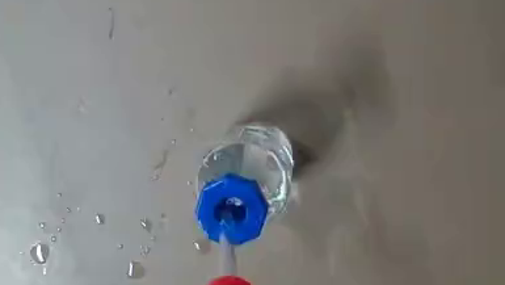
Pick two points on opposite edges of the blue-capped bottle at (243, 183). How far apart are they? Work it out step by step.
Physical size ≈ 5.4 cm
Opposite edges: (197, 178), (290, 189)
Size in the image = √((290 − 197)² + (189 − 178)²) = 94 px
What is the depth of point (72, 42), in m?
0.341
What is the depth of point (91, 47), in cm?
34.1
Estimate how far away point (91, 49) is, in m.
0.342
